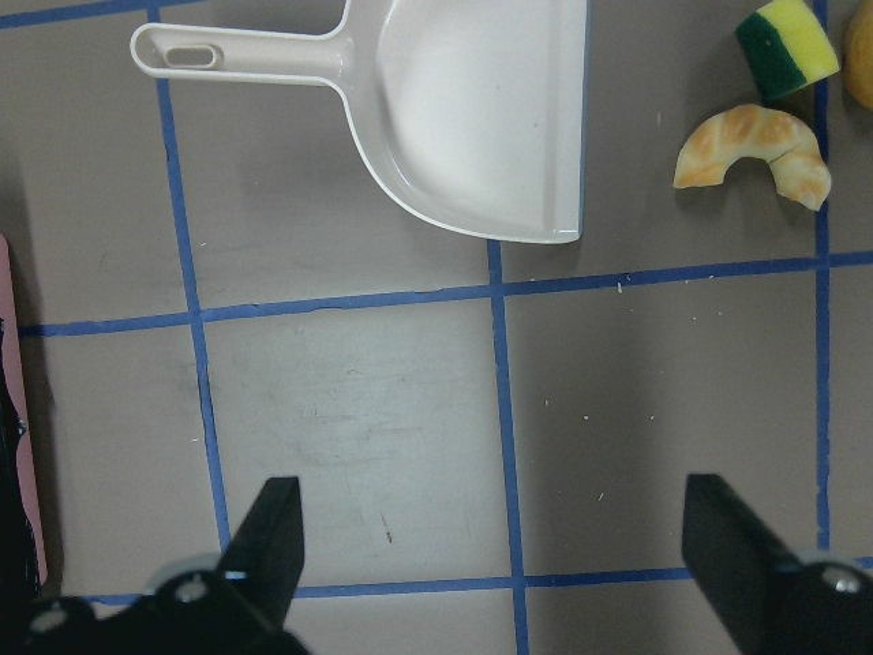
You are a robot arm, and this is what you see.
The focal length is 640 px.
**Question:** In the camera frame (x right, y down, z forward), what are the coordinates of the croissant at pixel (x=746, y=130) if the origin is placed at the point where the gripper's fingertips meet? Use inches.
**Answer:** (7.5, -6.7, 10.7)

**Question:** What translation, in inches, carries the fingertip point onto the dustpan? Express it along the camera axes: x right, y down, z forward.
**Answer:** (0.0, -8.2, 12.0)

